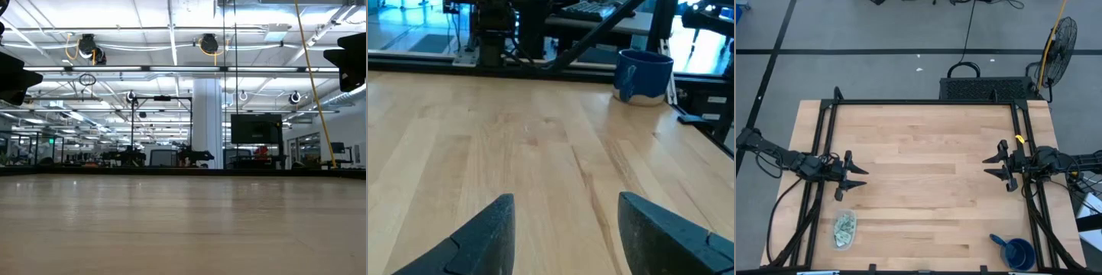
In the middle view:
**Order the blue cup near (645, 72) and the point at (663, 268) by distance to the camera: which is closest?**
point at (663, 268)

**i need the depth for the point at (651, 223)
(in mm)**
83

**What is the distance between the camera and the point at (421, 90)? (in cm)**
60.2

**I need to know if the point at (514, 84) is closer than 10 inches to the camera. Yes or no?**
No.

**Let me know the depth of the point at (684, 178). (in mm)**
416

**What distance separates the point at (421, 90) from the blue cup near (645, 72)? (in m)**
0.413

